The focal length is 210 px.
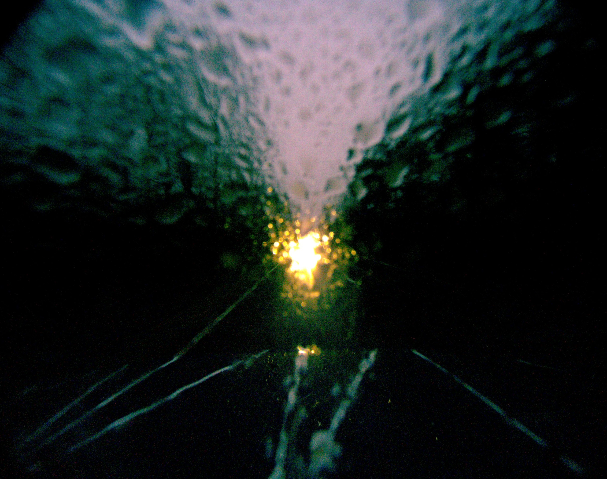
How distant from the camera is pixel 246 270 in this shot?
12.4m

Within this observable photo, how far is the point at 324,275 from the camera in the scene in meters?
9.56

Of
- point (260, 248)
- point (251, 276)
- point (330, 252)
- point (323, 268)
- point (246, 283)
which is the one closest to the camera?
point (246, 283)

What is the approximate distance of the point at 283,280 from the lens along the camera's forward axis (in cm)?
871

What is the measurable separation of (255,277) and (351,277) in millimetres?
4379

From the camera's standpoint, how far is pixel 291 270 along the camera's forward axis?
11.3 metres

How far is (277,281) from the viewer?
28.3 feet

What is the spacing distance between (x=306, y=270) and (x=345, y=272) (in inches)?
79.8

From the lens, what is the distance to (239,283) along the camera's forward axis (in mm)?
8861

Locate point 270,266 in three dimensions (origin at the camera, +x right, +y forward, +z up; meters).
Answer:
(-2.27, 14.10, -1.60)

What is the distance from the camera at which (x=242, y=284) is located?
8536 millimetres

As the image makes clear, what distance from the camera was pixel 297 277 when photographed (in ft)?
30.4

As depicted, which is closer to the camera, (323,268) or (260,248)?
(323,268)

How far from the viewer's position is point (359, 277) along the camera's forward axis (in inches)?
363

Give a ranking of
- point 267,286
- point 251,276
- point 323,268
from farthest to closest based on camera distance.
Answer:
1. point 323,268
2. point 251,276
3. point 267,286

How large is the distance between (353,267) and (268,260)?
867cm

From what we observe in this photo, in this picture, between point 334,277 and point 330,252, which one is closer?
point 334,277

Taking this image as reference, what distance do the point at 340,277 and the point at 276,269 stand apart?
441 cm

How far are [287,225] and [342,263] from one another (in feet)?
209

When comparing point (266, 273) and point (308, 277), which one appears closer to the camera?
point (308, 277)

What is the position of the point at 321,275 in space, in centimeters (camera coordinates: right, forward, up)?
(75, 976, -152)

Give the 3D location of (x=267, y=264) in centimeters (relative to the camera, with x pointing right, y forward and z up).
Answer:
(-278, 1581, -165)

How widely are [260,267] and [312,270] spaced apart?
15.0 feet
